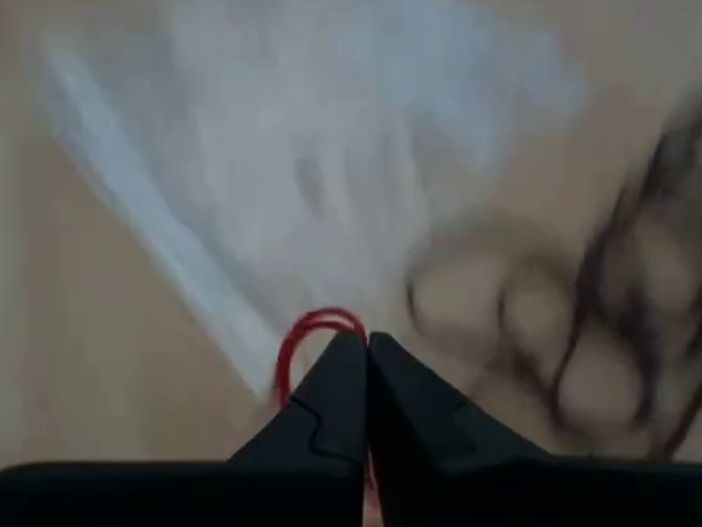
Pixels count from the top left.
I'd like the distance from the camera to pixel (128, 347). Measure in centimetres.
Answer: 17
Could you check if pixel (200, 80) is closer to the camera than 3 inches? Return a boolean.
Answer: False
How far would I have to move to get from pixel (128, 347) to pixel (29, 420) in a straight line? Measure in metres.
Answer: 0.04
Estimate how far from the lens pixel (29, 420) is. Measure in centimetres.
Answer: 17
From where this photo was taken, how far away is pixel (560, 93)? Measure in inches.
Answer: 7
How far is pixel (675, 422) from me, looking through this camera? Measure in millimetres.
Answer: 146
